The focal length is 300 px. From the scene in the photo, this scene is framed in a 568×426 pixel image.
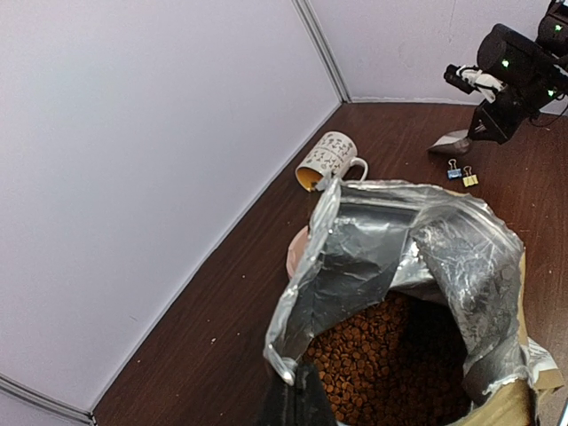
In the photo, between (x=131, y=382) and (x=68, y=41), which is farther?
(x=131, y=382)

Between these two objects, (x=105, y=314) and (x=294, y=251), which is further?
(x=105, y=314)

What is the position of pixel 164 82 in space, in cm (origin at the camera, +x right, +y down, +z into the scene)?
(-26.5, -29.1, 53.9)

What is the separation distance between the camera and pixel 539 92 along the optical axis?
0.880ft

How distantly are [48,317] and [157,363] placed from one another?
25.3 centimetres

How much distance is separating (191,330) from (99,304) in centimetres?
21.4

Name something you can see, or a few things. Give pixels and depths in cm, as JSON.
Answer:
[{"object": "bag", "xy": [373, 240], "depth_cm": 17.6}]

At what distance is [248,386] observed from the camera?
413 mm

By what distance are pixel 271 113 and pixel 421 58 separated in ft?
1.405

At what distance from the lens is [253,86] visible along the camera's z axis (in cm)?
68.8

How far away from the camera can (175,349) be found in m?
0.528

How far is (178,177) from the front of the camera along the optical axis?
61.1cm

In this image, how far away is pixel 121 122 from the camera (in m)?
0.499

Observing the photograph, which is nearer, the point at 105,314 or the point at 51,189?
the point at 51,189

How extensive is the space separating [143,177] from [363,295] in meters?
0.520

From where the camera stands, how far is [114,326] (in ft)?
1.834

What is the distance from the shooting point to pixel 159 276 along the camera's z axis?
0.620m

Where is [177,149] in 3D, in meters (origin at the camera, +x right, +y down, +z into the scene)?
(-0.245, -0.157, 0.595)
